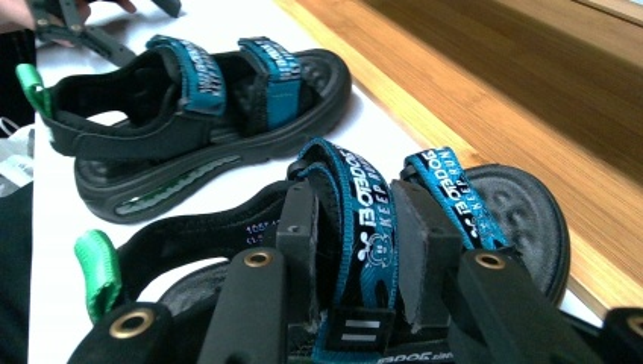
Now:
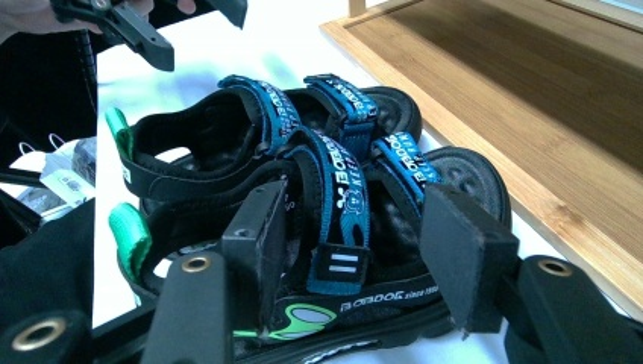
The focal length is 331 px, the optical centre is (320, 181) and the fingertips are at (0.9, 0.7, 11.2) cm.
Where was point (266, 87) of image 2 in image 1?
[186, 45]
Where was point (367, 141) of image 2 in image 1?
[298, 101]
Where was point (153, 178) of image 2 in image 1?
[75, 135]
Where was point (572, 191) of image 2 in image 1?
[486, 141]
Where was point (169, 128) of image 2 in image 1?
[97, 90]
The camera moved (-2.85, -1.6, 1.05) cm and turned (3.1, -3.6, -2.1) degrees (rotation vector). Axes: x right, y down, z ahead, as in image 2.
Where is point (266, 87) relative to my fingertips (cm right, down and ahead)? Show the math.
Match in image 1: (186, 45)
Lens distortion: small
Without the rotation = (186, 45) rotated by (-3.1, 3.6, 2.1) degrees = (217, 64)
Disparity in x = 217 − 266 = -49 px
Pixels from centre = 217 − 320 = -103 px
Depth = (focal length × move right − pixels from centre × move ahead) / disparity = (331 × (-2.85) − (-103) × 1.05) / (-49) = (-943.35 − (-108.15)) / (-49) = -835.2 / (-49) = 17.0 cm
Right of the camera = (x − centre x) × depth / focal length = (266 − 320) × 17.0 / 331 = -2.8 cm
Down from the camera = (y − centre y) × depth / focal length = (87 − 181) × 17.0 / 331 = -4.8 cm
Offset = (right, down, depth) − fingertips = (-2.8, -4.8, 17.0) − (0.9, 0.7, 11.2) = (-3.7, -5.5, 5.8) cm
Is that point where the fingertips would close? no
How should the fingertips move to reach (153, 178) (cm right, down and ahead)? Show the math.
Match in image 1: (75, 135)
Lens distortion: small
Without the rotation = (75, 135) rotated by (-3.1, 3.6, 2.1) degrees = (109, 147)
Disparity in x = 109 − 153 = -44 px
Pixels from centre = 109 − 320 = -211 px
Depth = (focal length × move right − pixels from centre × move ahead) / disparity = (331 × (-2.85) − (-211) × 1.05) / (-44) = (-943.35 − (-221.55)) / (-44) = -721.8 / (-44) = 16.4 cm
Right of the camera = (x − centre x) × depth / focal length = (153 − 320) × 16.4 / 331 = -8.3 cm
Down from the camera = (y − centre y) × depth / focal length = (178 − 181) × 16.4 / 331 = -0.1 cm
Offset = (right, down, depth) − fingertips = (-8.3, -0.1, 16.4) − (0.9, 0.7, 11.2) = (-9.2, -0.8, 5.2) cm
Is that point where the fingertips would close? no
